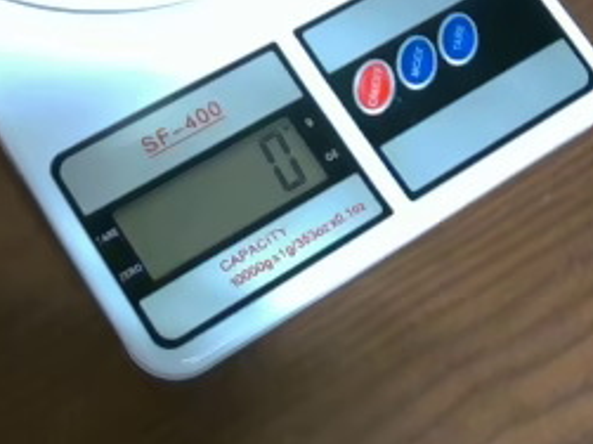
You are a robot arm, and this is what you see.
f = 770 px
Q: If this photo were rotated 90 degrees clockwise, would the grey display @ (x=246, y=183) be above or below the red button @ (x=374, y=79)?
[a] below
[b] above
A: [b]
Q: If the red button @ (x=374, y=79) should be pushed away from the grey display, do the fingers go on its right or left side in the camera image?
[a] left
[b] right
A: [a]
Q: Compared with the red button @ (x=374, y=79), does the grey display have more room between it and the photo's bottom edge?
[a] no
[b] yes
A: [a]
